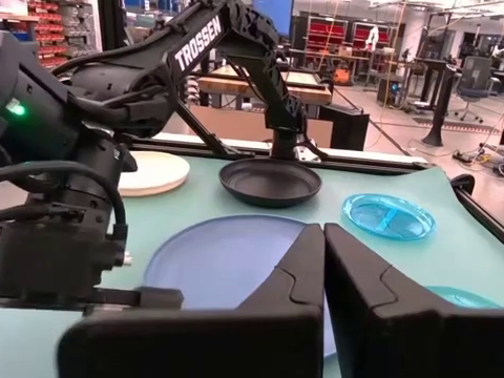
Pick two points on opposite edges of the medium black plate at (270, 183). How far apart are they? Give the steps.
Actual span ≈ 19.1 cm
Edges: (222, 183), (321, 183)
Apparent span = 321 - 222 = 99 px
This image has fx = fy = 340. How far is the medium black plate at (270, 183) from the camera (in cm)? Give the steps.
Depth = focal length · actual span / apparent span = 340 · 19.1 / 99 = 65.6 cm
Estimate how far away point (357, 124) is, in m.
2.606
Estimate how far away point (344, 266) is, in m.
0.076
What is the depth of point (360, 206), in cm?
62.4
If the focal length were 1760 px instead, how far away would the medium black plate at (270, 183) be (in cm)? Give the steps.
Depth = focal length · actual span / apparent span = 1760 · 19.1 / 99 = 339.6 cm
